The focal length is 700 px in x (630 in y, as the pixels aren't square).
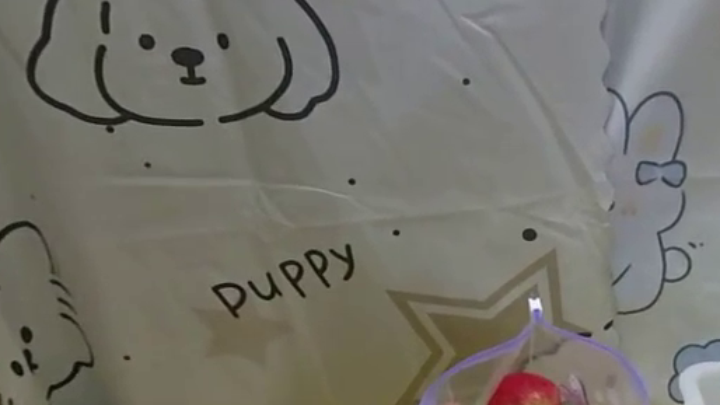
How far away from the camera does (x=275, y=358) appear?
0.73 meters

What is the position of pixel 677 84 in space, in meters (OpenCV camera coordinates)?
(0.272, -0.119, 0.584)

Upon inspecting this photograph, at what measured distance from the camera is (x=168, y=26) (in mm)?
639

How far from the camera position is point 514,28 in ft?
1.92

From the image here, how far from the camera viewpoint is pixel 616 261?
0.65 metres

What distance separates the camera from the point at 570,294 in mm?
642

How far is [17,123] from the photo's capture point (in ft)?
2.27

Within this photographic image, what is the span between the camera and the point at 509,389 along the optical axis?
467 millimetres

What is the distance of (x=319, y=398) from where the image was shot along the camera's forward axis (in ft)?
2.42

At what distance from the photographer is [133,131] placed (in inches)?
26.51

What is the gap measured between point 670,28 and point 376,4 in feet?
0.79

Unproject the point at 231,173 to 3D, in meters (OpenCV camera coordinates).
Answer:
(-0.104, -0.025, 0.669)

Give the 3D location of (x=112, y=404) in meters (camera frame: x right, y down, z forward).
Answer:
(-0.254, 0.241, 0.812)
